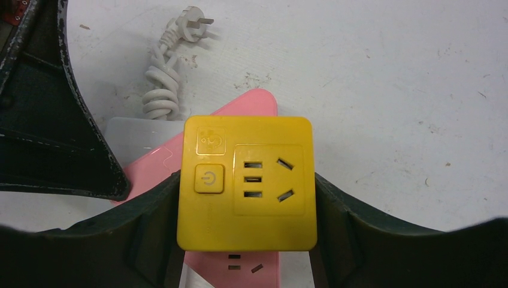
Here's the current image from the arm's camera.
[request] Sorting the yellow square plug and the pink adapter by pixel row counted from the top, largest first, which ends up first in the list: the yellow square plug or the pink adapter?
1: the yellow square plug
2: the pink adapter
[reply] 2
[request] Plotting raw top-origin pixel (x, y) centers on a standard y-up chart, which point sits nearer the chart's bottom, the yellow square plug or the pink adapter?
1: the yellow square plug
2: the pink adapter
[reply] 1
